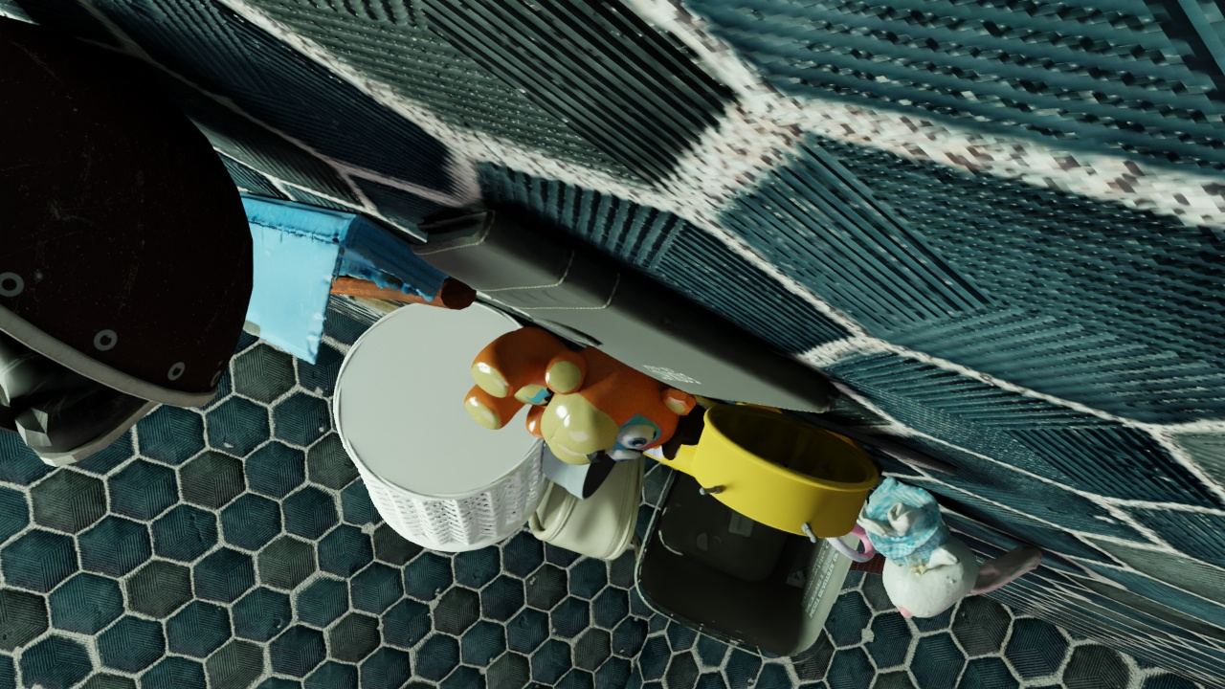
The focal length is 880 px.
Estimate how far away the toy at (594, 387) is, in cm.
63.9
